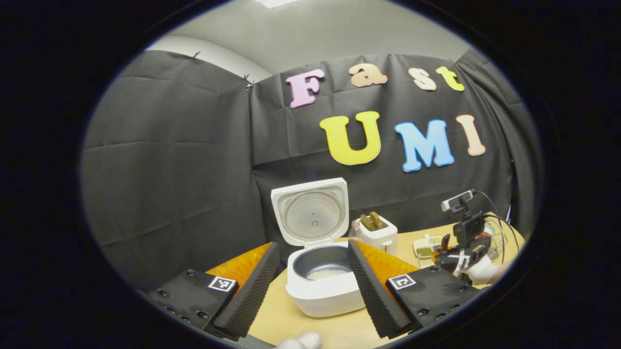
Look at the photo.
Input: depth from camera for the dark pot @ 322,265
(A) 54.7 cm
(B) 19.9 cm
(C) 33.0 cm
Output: A
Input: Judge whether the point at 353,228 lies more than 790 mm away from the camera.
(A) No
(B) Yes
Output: A
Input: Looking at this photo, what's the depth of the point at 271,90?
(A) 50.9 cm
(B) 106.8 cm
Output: B
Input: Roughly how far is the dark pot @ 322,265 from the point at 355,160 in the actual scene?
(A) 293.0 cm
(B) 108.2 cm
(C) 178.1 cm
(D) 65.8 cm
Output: D
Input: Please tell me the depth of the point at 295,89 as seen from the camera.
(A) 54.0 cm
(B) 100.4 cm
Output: B
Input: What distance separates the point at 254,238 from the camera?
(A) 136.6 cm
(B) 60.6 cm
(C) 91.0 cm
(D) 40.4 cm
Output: C
